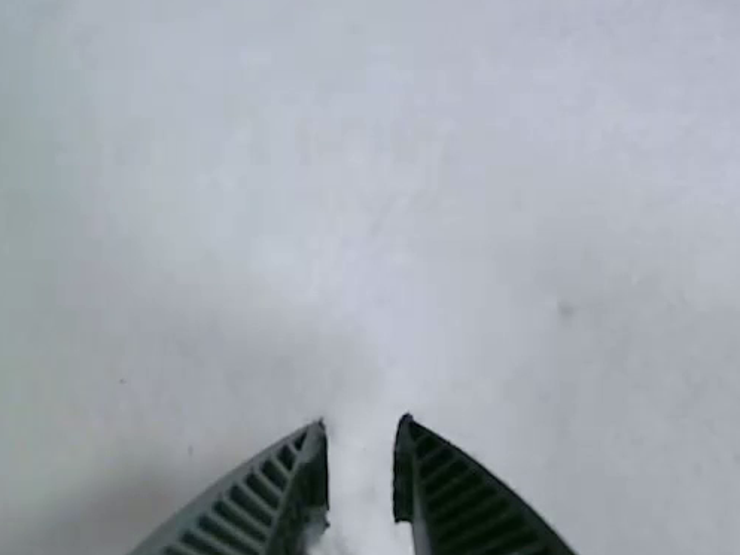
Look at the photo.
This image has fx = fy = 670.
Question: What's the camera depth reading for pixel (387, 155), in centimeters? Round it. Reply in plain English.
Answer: 19 centimeters.

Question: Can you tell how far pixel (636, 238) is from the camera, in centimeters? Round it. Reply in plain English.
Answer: Roughly 19 centimeters.

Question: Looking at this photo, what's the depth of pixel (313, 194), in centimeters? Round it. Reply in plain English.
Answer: I'd estimate 18 centimeters.

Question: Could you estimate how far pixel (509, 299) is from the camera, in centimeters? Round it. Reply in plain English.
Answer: Looks like 18 centimeters.

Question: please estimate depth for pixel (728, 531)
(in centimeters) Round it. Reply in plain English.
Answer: Roughly 16 centimeters.

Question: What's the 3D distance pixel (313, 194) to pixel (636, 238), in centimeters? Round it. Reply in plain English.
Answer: Best guess: 9 centimeters.

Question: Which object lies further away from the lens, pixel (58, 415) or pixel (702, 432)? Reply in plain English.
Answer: I'd go with pixel (702, 432).

